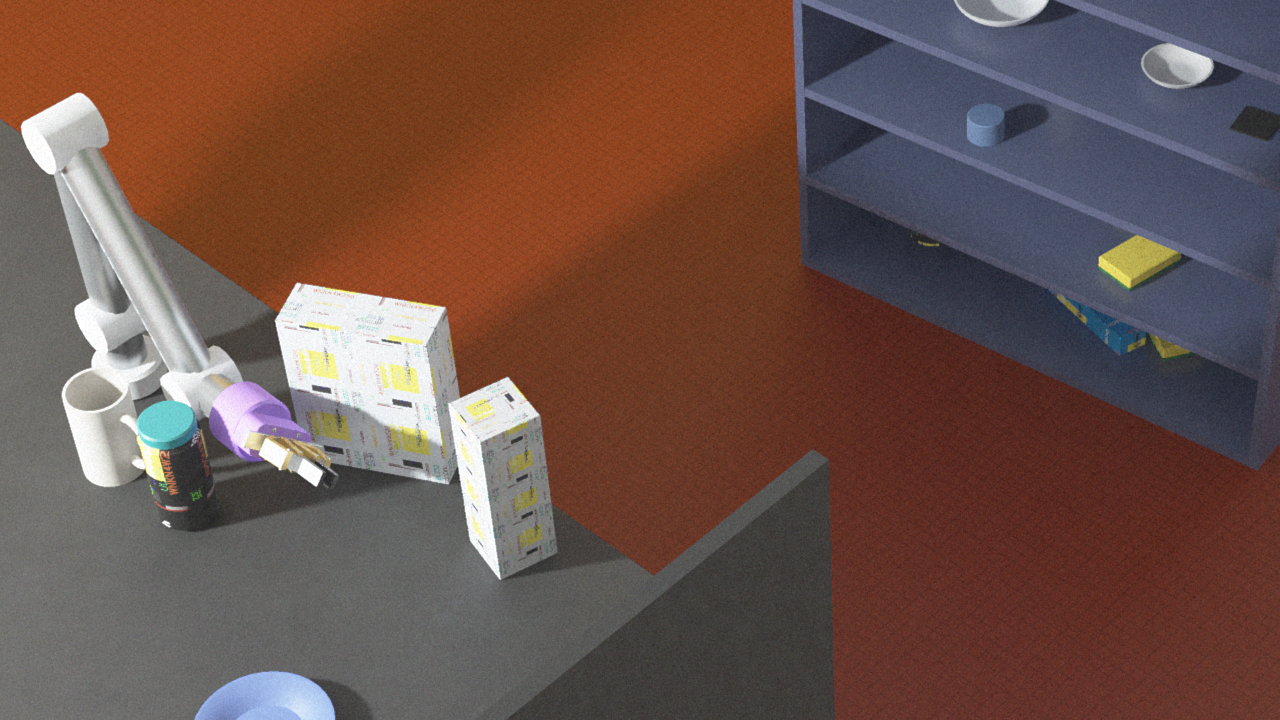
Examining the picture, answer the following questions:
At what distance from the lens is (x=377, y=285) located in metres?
4.472

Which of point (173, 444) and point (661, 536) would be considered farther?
point (661, 536)

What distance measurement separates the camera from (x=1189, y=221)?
390.2 cm

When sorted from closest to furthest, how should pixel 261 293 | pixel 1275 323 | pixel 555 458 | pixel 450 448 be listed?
pixel 450 448 → pixel 1275 323 → pixel 555 458 → pixel 261 293

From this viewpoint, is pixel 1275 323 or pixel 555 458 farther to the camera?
pixel 555 458

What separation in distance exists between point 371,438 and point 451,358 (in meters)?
0.131

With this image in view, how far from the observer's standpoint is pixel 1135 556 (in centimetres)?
393.9

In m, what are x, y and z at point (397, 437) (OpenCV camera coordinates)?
(-0.258, 0.083, 2.903)

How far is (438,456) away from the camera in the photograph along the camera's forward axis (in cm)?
290.5

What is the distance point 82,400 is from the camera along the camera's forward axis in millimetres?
2951

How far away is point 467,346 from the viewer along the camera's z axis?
435.2 centimetres

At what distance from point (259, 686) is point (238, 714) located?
0.115 ft

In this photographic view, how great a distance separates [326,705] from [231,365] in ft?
1.395

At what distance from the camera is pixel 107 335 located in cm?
298.4

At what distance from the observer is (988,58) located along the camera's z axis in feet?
12.859

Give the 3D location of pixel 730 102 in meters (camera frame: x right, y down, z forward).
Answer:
(0.158, -0.450, 4.761)

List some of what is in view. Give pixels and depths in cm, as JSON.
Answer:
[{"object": "jar", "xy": [177, 465], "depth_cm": 283.3}, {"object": "box", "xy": [372, 380], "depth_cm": 285.2}]

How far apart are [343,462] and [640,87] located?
6.454 feet
